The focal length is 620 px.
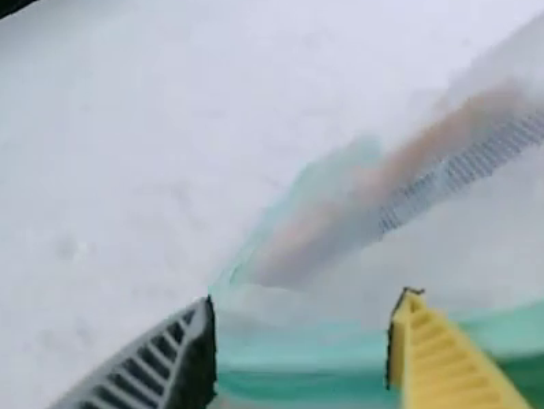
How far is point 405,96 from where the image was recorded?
369 mm

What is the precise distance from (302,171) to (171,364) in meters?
0.24

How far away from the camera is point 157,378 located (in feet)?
0.34

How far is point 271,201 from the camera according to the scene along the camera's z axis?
1.071 feet

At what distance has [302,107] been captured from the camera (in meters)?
0.37

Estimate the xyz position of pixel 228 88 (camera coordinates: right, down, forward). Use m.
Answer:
(-0.027, -0.074, 0.390)

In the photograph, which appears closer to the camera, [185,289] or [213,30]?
[185,289]

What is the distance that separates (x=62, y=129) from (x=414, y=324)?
0.30m

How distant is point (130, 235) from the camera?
12.59 inches

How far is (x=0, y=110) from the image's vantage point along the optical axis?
1.299ft

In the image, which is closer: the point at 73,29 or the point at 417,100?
the point at 417,100

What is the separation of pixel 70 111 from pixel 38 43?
0.09 m

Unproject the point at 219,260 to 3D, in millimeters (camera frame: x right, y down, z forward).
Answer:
(-26, 28, 305)

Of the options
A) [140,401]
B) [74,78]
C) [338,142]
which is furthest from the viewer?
[74,78]

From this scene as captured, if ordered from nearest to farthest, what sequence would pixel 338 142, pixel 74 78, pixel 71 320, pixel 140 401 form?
pixel 140 401 < pixel 71 320 < pixel 338 142 < pixel 74 78

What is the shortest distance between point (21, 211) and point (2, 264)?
0.116 ft

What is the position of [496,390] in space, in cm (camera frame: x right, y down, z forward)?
(3.6, 3.0, 10.2)

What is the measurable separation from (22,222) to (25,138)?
6.8cm

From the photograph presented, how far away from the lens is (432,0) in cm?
42.8

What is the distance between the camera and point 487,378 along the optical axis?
0.347 feet

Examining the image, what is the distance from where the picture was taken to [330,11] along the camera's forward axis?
433 millimetres

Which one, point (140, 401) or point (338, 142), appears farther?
point (338, 142)

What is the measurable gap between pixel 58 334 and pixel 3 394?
3.4 cm
